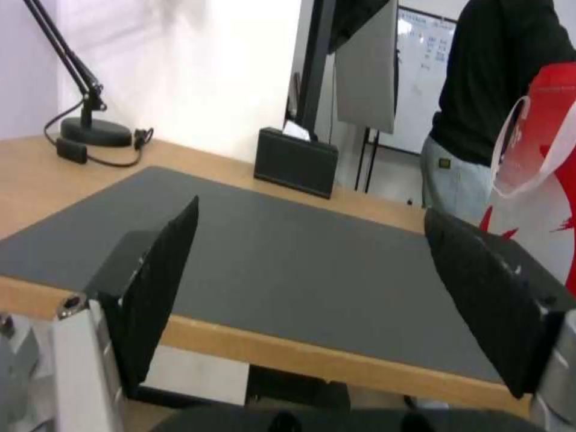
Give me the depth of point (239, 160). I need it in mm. roughly 850 mm
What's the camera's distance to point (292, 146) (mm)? roughly 734 mm
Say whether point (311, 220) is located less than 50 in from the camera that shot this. yes
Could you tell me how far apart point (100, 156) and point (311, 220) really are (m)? roughly 0.453 m
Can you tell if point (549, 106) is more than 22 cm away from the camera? yes
